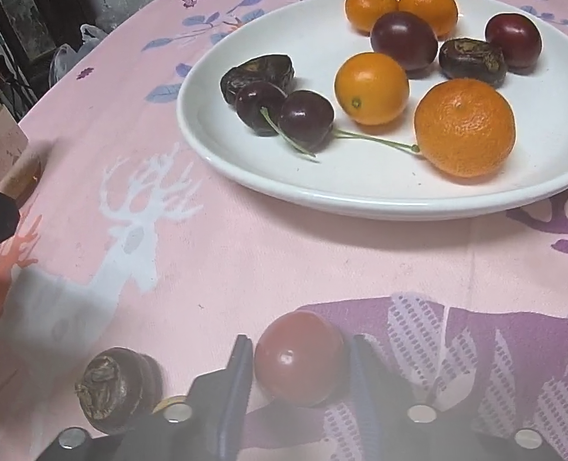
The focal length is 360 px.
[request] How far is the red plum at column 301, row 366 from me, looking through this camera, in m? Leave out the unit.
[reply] 0.104
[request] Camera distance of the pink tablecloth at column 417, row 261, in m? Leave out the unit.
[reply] 0.133
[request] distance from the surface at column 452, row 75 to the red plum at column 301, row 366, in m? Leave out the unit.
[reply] 0.183
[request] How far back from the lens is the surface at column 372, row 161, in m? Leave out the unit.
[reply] 0.164
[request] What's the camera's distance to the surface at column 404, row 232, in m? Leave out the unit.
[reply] 0.140
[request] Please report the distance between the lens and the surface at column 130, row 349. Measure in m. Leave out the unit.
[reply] 0.149
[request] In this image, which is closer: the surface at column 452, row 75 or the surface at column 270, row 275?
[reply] surface at column 270, row 275
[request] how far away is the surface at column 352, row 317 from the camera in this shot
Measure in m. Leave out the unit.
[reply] 0.130
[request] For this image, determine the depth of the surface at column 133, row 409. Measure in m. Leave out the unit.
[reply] 0.117
